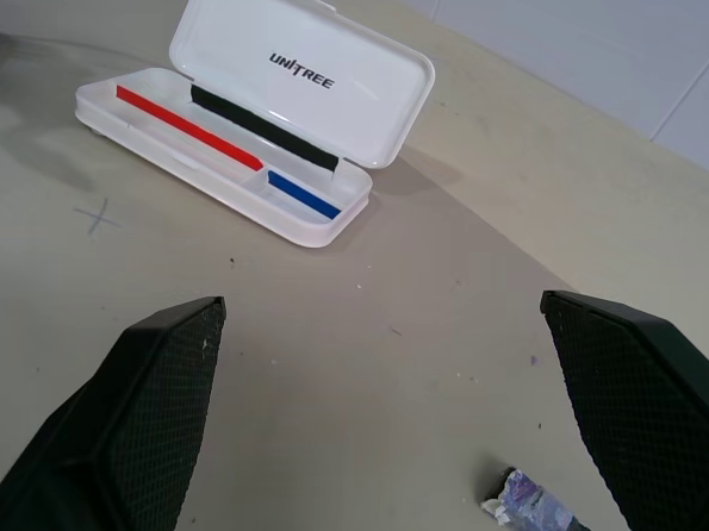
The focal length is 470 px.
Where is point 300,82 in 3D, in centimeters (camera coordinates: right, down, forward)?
(-3.4, -11.7, 29.9)

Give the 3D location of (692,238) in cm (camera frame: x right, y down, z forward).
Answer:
(29.3, -2.3, 40.6)

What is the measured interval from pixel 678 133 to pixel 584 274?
1.238ft

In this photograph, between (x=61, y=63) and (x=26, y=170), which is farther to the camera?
(x=61, y=63)

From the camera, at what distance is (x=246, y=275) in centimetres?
25.3

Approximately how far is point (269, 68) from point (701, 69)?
1.686 ft

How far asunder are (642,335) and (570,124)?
0.545m

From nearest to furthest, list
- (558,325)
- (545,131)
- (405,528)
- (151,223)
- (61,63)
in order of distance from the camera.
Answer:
(558,325) → (405,528) → (151,223) → (61,63) → (545,131)

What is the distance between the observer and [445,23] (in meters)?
0.696

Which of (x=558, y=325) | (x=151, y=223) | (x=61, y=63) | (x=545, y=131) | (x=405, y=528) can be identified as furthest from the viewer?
(x=545, y=131)

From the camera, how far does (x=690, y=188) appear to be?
1.599 ft

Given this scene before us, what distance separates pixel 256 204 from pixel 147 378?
215mm

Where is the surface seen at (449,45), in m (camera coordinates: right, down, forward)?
(0.132, -0.304, 0.649)

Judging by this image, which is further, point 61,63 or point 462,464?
point 61,63

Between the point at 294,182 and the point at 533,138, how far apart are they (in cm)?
30.3

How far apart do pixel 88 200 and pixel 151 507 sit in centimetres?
25.1

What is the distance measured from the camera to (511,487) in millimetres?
195

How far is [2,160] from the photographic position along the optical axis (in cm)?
27.2

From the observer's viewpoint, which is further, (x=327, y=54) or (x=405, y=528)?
(x=327, y=54)

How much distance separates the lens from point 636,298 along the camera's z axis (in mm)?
325

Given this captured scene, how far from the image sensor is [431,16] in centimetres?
70.4

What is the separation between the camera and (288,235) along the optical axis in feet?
0.887

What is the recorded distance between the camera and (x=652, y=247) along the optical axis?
380 millimetres
